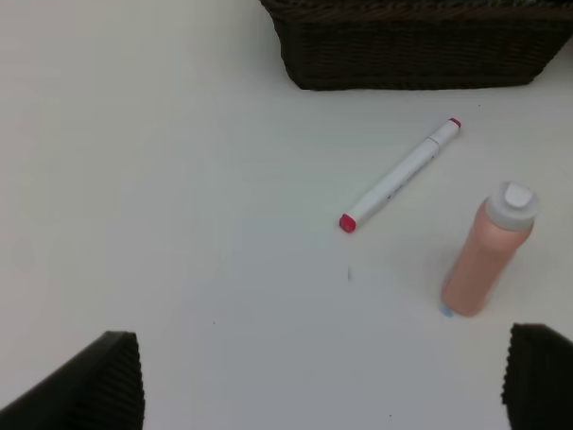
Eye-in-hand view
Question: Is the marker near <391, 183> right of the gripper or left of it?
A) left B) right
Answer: B

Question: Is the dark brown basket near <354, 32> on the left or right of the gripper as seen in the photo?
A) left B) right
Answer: B

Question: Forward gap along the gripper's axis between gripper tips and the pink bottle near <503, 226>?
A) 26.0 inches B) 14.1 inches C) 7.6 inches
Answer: C

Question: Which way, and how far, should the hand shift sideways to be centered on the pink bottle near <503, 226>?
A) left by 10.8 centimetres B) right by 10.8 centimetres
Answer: B

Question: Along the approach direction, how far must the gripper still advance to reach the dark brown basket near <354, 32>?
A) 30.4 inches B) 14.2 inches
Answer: B

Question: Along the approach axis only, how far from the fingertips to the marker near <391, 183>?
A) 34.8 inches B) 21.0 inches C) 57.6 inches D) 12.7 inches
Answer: D

